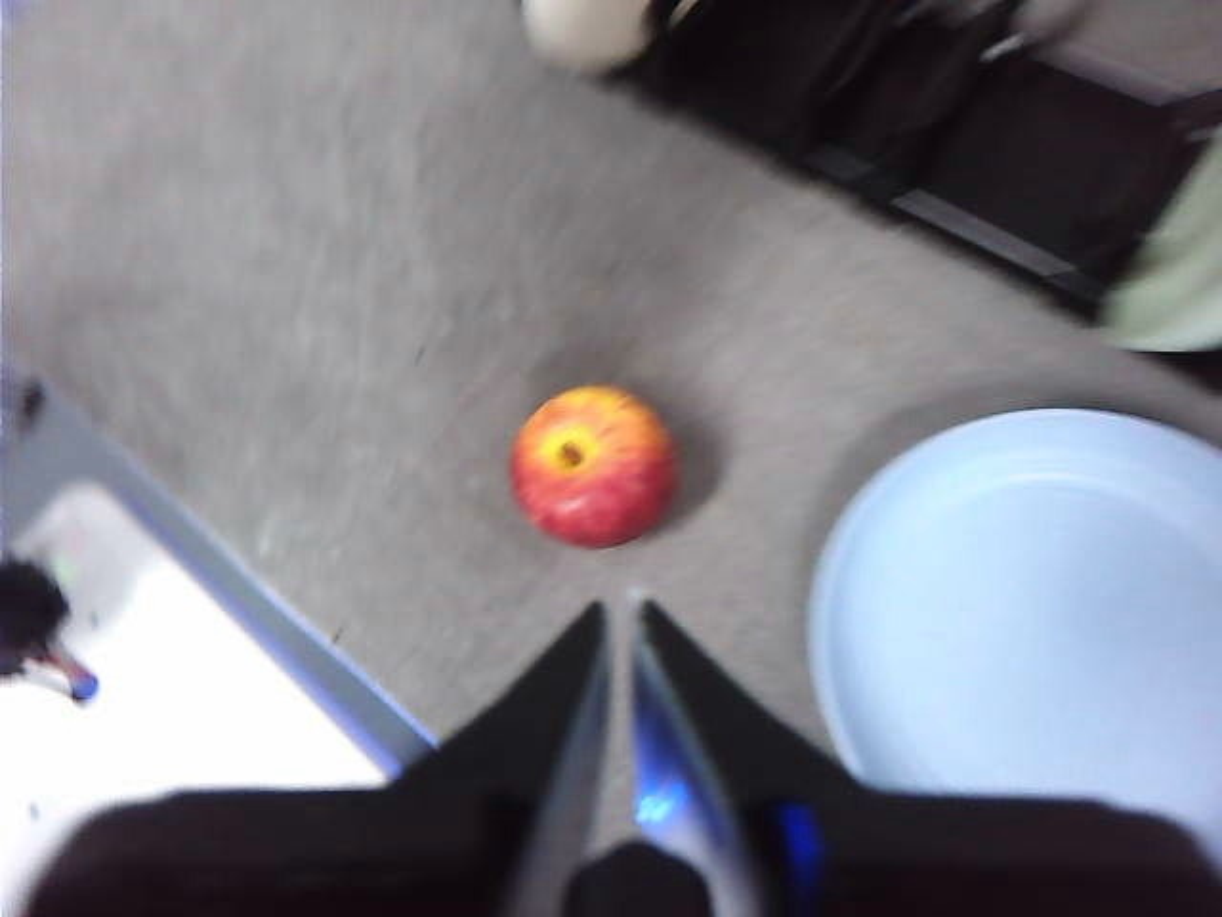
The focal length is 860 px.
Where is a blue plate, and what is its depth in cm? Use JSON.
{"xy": [1032, 612], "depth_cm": 36.4}
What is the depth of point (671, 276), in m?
0.450
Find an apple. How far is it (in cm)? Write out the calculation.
Position in the image: (594, 465)
Edges: (510, 467), (676, 467)
Size in the image = 676 - 510 = 166 px
Real size ≈ 7.4 cm
Depth = focal length * real size / size in the image = 860 * 7.4 / 166 = 38.3 cm
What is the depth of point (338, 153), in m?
0.530
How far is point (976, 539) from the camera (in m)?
0.377
